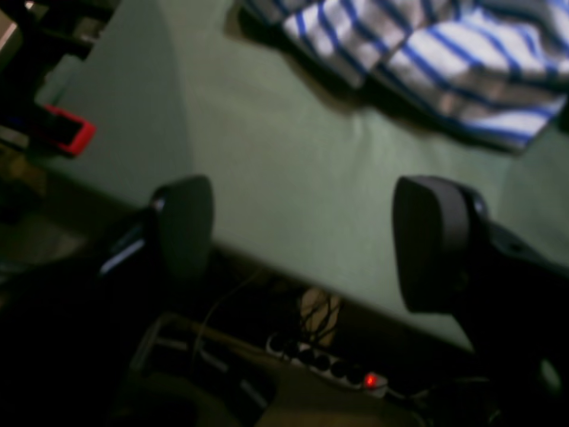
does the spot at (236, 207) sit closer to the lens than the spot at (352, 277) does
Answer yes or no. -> No
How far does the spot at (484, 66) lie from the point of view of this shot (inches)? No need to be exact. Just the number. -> 7
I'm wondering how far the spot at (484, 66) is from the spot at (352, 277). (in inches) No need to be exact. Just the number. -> 6
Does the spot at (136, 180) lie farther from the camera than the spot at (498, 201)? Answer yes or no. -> Yes
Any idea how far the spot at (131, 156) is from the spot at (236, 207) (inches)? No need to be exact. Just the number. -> 4
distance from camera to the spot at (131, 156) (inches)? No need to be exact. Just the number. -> 10
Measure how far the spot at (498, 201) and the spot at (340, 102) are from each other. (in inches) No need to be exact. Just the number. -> 5
